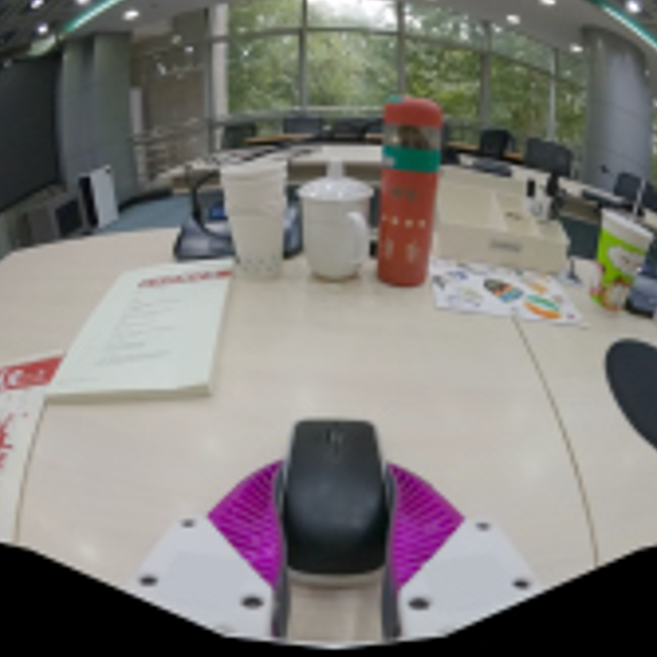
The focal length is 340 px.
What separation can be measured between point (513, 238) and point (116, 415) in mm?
534

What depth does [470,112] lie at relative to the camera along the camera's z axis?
4.106 metres

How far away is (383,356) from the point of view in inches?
12.01

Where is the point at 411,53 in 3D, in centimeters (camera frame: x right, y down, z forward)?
(116.5, -400.7, 364.4)

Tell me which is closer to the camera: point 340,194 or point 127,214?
point 340,194

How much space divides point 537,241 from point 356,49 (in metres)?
5.050

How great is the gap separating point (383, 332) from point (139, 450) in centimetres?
24.3

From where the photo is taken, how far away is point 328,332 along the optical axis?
1.099 ft

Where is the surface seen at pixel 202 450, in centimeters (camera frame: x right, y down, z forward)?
(-8.9, 8.5, 21.9)

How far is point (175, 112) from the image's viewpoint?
13.110 feet

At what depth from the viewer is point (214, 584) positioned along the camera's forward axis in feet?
0.215

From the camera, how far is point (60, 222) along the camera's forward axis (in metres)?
2.863

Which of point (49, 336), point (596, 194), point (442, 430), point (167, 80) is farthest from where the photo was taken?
point (167, 80)

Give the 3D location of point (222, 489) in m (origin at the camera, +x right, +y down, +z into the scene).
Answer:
(-0.068, 0.102, 0.194)

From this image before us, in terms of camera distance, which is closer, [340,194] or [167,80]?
[340,194]

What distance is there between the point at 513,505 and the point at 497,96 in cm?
577.5

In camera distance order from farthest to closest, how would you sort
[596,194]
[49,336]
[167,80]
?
[167,80], [596,194], [49,336]

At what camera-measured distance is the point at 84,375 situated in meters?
0.262

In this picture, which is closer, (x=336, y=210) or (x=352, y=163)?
(x=336, y=210)

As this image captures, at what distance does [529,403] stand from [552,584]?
0.159m

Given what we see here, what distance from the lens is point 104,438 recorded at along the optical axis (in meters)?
0.219

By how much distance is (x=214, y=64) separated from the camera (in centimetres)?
368.8

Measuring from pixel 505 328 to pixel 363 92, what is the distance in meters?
5.079
